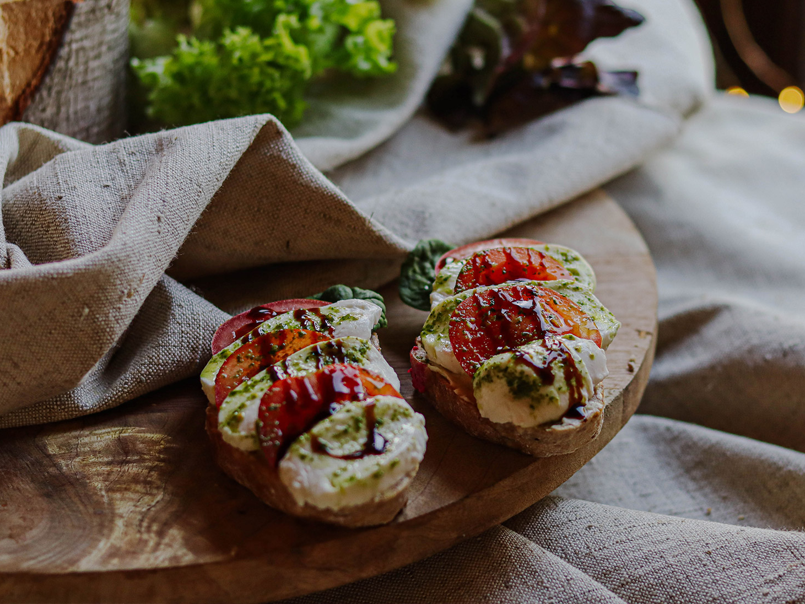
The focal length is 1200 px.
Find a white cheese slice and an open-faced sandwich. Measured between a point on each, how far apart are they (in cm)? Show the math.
White cheese slice: at (344, 459), depth ≈ 47.9 cm
Open-faced sandwich: at (314, 408), depth ≈ 49.3 cm
Offset across the image ≈ 2.3 cm
Depth offset = 49.3 - 47.9 = 1.4 cm
Distance = √(offset across the image² + depth offset²) = √(2.3² + 1.4²) = 2.7 cm
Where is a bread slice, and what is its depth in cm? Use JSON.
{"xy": [282, 496], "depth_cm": 48.6}
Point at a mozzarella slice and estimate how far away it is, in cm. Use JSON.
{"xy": [334, 322], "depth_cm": 54.8}
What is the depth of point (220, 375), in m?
0.528
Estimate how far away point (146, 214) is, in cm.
54.7
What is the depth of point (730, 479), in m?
0.651
